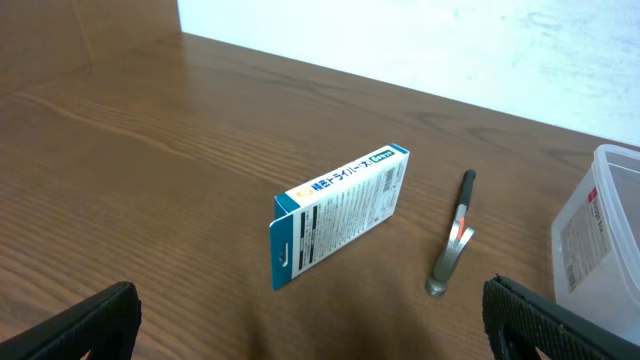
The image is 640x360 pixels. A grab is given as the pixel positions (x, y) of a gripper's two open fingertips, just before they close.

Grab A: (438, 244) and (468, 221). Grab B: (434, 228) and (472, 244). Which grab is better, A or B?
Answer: B

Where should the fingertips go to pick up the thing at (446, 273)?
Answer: [[438, 223], [475, 220]]

